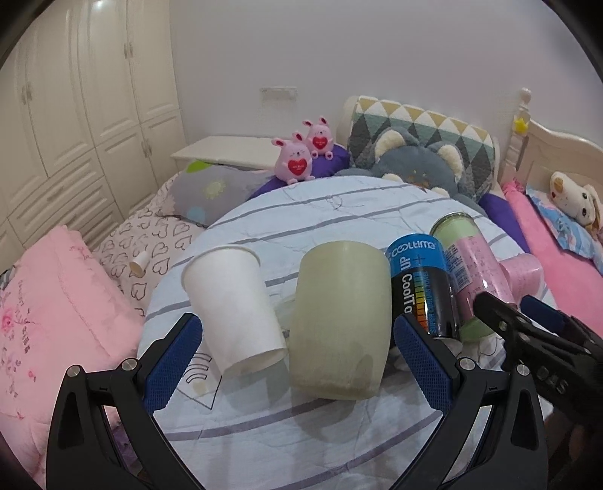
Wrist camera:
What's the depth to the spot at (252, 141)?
1.308 metres

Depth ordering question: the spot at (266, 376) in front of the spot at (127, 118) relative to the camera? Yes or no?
yes

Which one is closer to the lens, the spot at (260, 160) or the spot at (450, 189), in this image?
the spot at (450, 189)

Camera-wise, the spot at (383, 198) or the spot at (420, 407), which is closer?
the spot at (420, 407)

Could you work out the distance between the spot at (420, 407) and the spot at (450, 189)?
0.797 metres

